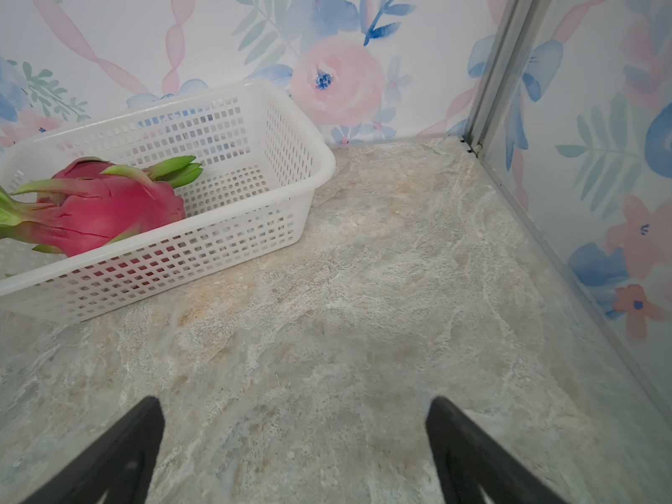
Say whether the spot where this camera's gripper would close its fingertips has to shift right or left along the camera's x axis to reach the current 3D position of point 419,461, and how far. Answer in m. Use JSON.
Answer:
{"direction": "right", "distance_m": 0.074}

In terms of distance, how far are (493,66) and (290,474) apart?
51.9cm

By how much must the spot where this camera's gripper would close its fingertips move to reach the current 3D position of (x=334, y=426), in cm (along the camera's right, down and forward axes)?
(1.0, 8.3, 13.9)

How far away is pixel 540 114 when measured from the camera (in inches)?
14.92

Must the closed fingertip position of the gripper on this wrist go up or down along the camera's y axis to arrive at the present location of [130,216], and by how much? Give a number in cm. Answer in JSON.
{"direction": "up", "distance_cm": 8.3}

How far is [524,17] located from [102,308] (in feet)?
1.929

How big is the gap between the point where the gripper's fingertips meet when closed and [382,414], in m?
0.172

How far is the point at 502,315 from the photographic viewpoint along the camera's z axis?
0.304 m

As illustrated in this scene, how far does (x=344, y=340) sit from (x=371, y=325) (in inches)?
1.27

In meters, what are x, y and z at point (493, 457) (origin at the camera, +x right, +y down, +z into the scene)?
(0.038, 0.047, 0.075)

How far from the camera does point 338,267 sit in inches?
13.22

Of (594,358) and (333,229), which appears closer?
(594,358)

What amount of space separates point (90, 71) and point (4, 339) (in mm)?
367

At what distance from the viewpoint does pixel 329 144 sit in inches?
19.92

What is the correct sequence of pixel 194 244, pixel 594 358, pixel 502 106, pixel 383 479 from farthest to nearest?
pixel 502 106 > pixel 594 358 > pixel 194 244 > pixel 383 479

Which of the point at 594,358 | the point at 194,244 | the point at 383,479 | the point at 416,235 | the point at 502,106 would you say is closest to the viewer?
the point at 383,479

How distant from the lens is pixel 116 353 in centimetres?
26.1

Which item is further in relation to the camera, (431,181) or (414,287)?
(431,181)

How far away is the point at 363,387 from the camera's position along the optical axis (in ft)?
0.832

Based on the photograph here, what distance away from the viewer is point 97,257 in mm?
197

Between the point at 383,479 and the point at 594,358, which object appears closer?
the point at 383,479

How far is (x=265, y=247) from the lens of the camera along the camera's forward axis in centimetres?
32.1

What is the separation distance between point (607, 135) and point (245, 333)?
39.3 cm

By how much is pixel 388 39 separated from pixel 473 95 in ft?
0.531

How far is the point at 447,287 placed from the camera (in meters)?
0.322

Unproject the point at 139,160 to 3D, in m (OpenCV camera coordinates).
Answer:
(-0.289, -0.125, 0.377)

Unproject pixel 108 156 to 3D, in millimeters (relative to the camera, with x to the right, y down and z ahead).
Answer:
(-322, -126, 358)
